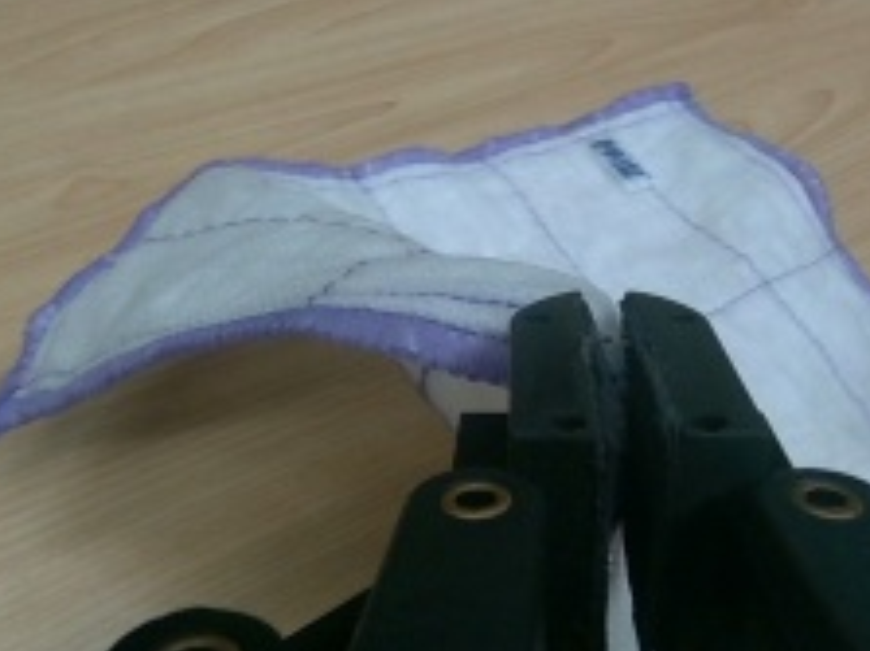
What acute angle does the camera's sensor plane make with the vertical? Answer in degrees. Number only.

52

